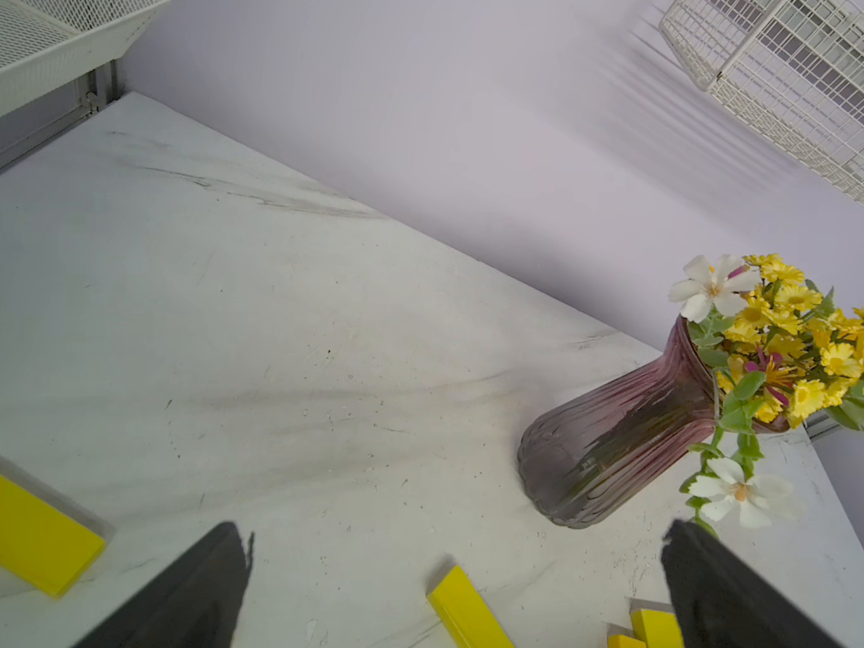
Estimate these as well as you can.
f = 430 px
gripper to the flat-lying yellow block located at 657,626 move?? left right up down fwd back
A rough figure will do.
Right by 18 centimeters, down by 34 centimeters and forward by 17 centimeters.
